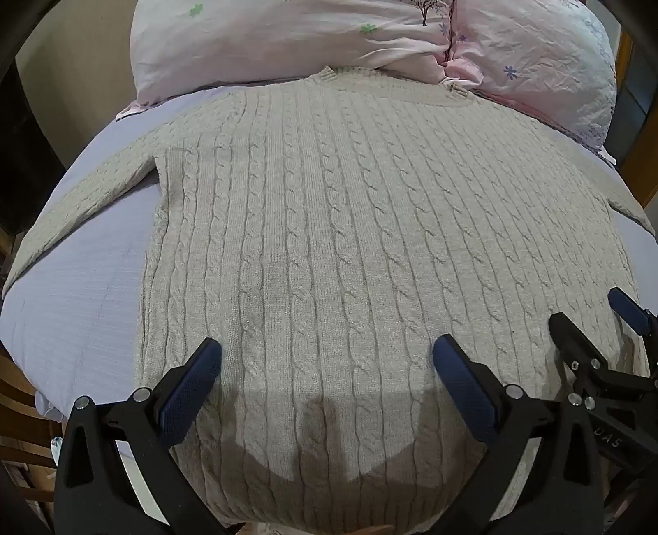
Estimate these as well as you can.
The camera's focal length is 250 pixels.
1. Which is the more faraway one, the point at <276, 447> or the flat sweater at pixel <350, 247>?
The flat sweater at pixel <350, 247>
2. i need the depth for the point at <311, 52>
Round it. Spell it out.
Twenty-six centimetres
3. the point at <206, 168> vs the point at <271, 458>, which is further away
The point at <206, 168>
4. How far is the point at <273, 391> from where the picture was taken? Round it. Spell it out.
Ten centimetres
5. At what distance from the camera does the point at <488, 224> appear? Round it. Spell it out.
Fourteen centimetres
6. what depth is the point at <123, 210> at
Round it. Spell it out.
Seventeen centimetres
